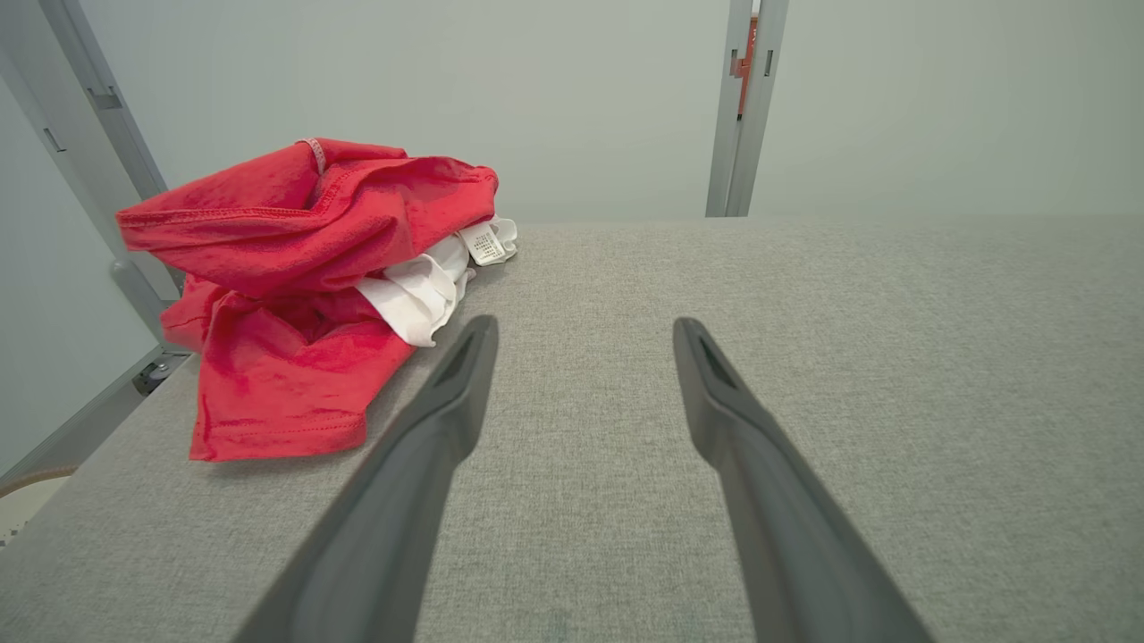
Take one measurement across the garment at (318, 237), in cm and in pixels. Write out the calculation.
Real size ~ 15.3 cm
Endpoints: (290, 146), (369, 401)
Size in the image = sqrt((369 - 290)**2 + (401 - 146)**2) = 267 px
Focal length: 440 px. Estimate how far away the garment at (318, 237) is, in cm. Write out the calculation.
Distance = focal length * real size / size in the image = 440 * 15.3 / 267 = 25.2 cm
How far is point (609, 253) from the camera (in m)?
0.39
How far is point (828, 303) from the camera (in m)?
0.30
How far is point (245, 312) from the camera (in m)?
0.26
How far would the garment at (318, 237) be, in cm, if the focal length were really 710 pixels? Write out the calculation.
Distance = focal length * real size / size in the image = 710 * 15.3 / 267 = 40.7 cm
